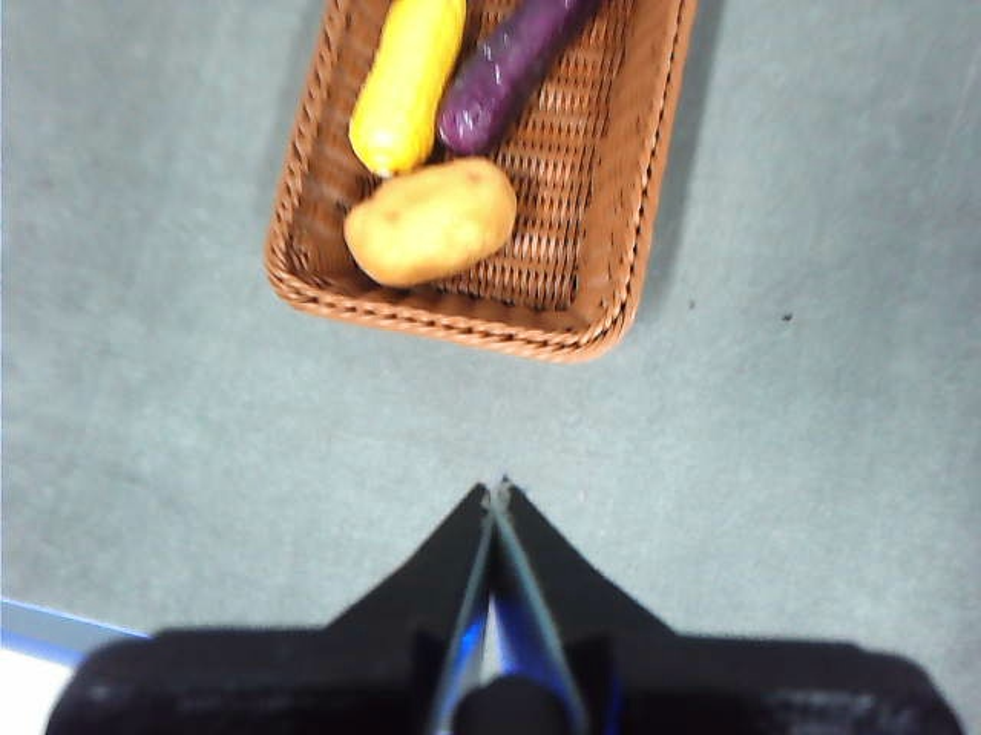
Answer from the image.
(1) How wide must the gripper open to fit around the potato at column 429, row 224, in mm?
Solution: around 56 millimetres
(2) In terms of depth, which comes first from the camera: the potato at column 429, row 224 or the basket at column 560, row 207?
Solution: the potato
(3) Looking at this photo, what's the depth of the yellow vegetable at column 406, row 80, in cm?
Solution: around 37.6 centimetres
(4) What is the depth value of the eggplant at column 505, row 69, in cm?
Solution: around 37.3 centimetres
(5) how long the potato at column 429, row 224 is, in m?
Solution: around 0.092 metres
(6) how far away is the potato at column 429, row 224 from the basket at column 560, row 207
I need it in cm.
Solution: around 9.3 centimetres
